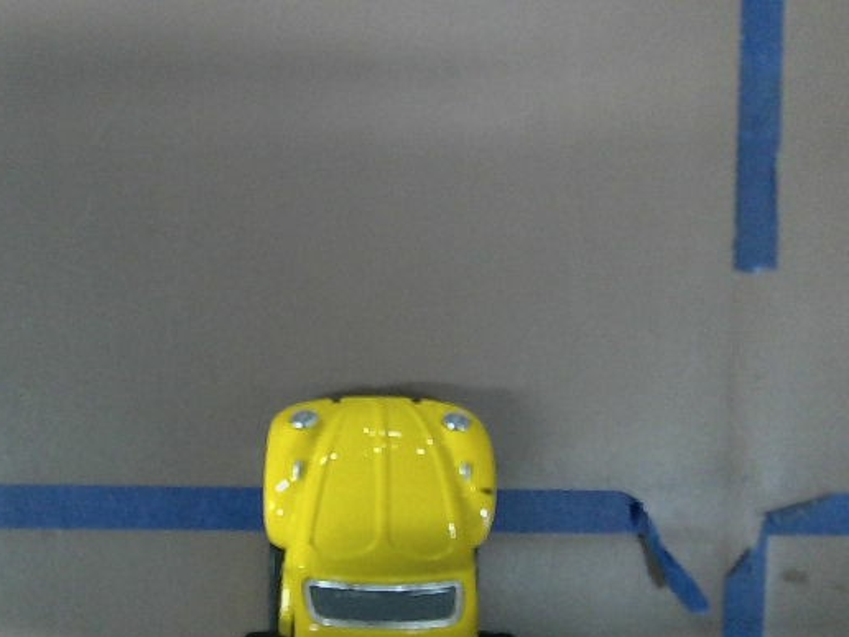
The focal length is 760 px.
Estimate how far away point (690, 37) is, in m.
0.177
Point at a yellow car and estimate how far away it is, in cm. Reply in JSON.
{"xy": [379, 484], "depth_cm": 14.9}
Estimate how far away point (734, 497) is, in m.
0.181
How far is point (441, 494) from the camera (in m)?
0.148
